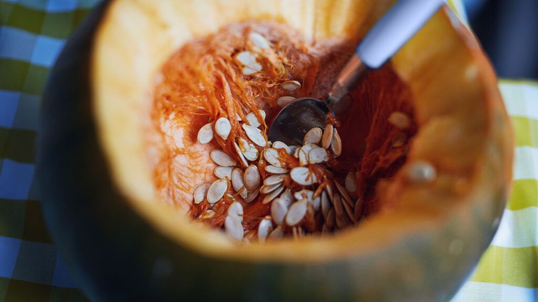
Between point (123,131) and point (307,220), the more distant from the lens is point (307,220).
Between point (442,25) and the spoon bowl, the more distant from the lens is the spoon bowl.
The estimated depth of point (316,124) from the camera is 469 millimeters.
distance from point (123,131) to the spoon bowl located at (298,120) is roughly 154 millimeters
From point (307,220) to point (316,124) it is 70 millimeters.
